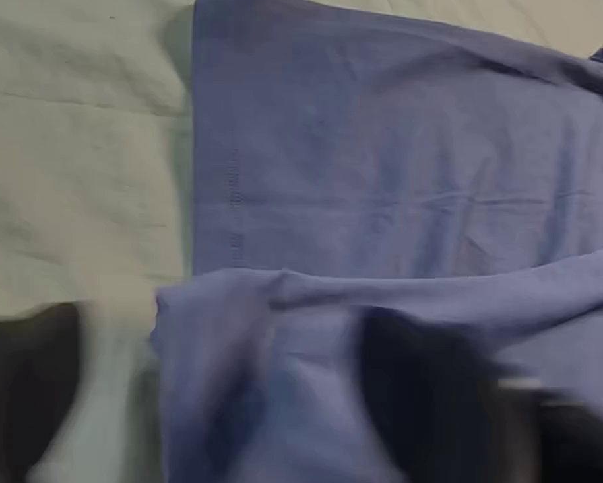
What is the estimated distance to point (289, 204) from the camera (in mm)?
171

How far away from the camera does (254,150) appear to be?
17.5 centimetres

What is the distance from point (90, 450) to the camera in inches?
4.70

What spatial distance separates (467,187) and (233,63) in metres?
0.151

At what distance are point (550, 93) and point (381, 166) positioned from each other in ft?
0.647

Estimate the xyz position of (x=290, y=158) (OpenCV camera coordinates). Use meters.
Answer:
(-0.005, -0.040, 0.178)

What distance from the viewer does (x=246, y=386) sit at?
14.5 centimetres

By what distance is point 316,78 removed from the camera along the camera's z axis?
19.5 centimetres

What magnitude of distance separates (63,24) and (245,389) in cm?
23.3

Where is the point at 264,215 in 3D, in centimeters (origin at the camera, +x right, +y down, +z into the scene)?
(-1.7, -1.2, 16.7)

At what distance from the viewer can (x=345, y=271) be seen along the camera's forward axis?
0.169 metres

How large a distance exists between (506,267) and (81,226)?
21.6cm

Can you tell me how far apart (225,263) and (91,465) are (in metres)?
0.102

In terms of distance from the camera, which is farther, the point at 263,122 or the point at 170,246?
the point at 263,122

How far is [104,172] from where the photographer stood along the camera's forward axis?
0.154 meters

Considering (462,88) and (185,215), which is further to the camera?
(462,88)

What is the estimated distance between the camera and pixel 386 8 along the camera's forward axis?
0.832 ft

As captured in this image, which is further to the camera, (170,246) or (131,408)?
(170,246)

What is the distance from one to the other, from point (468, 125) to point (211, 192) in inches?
6.50

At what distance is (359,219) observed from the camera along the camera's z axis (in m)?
0.178

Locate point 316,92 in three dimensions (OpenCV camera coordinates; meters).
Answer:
(0.010, -0.080, 0.193)
